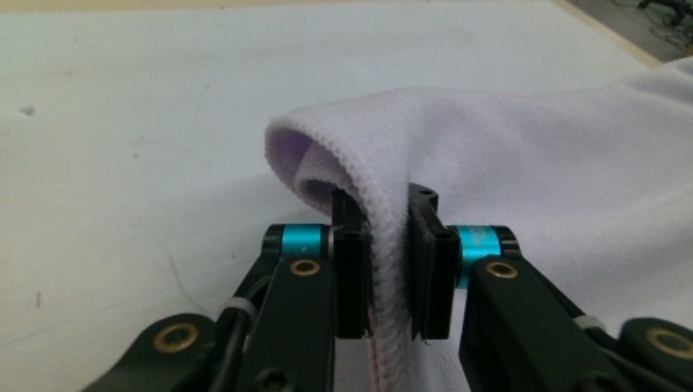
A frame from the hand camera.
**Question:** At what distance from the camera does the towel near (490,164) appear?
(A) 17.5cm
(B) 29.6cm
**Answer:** A

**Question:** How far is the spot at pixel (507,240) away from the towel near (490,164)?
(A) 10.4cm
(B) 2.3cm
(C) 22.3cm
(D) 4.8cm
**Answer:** A

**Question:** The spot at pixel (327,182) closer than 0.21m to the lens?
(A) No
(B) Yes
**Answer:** B

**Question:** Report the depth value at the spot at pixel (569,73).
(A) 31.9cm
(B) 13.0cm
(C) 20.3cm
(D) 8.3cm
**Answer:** A

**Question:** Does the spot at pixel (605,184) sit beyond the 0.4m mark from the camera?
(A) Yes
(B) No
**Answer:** B

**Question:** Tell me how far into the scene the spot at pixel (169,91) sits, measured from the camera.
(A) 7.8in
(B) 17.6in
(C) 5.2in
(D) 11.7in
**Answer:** A

